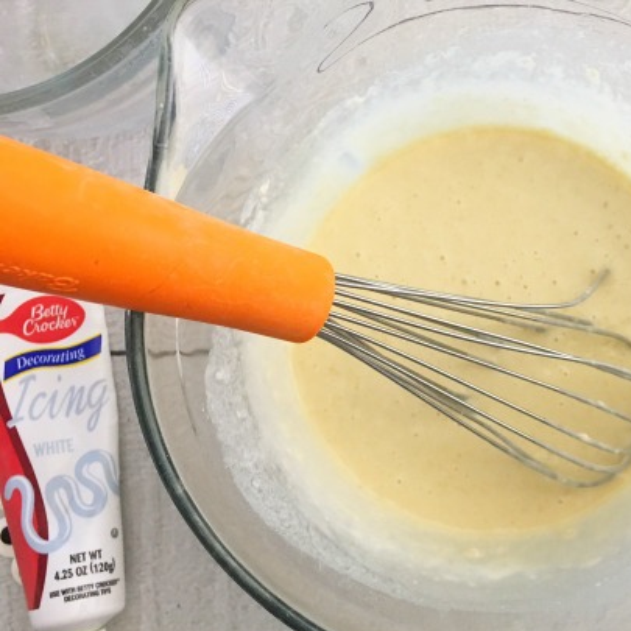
Relative to the camera, the stainless steel whisk at (458, 399) sits at a depth of 19.0 inches.
The straight-line distance between the stainless steel whisk at (458, 399) and the yellow batter at (505, 256) is 2.5 inches.
The distance between the lens and the yellow batter at (505, 256) is 20.5 inches.
The distance separating pixel (88, 354) and pixel (592, 461) is roughly 6.9 inches.
